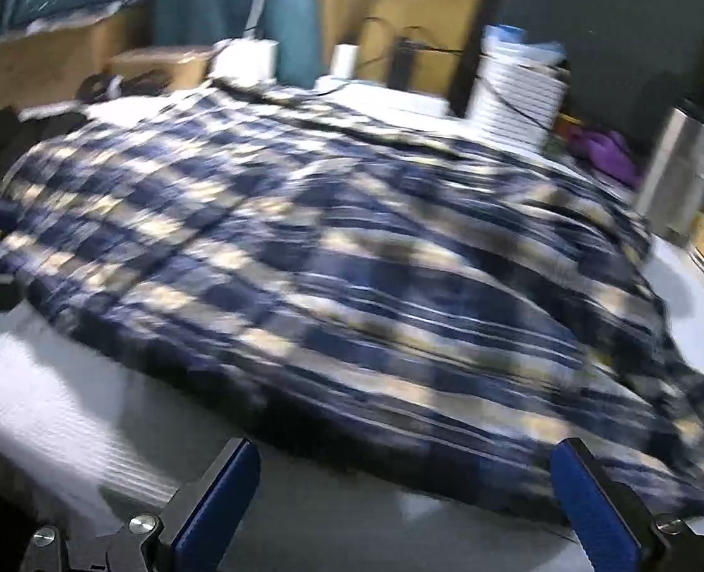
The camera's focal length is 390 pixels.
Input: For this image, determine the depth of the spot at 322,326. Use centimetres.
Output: Roughly 14.2 centimetres
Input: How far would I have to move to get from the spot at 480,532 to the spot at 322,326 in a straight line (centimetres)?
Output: Roughly 9.1 centimetres
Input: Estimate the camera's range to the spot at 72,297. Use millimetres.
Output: Roughly 136 millimetres
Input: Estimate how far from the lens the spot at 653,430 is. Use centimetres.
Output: Roughly 11.2 centimetres
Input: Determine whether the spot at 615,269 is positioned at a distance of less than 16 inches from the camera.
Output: Yes
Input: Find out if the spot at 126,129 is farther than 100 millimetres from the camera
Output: Yes
